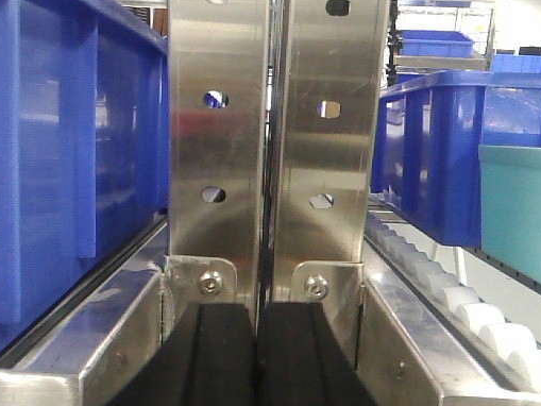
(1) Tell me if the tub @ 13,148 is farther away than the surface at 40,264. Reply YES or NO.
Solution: NO
